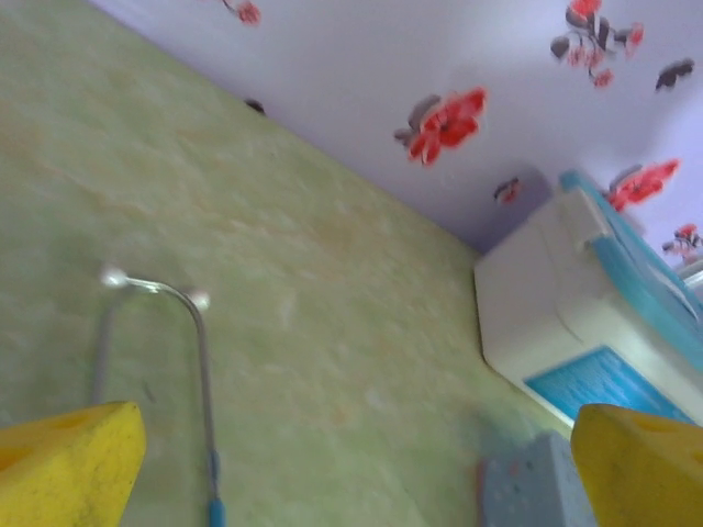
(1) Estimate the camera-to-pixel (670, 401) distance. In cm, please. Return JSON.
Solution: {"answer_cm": 46.1}
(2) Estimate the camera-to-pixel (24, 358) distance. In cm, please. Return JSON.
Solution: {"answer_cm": 20.5}
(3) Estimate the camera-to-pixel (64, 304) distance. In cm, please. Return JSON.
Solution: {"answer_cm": 23.0}
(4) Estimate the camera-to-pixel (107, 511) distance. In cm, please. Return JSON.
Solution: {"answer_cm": 8.2}
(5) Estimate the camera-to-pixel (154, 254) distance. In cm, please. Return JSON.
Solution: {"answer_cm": 28.6}
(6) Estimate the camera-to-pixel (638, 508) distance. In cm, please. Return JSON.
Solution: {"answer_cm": 7.4}
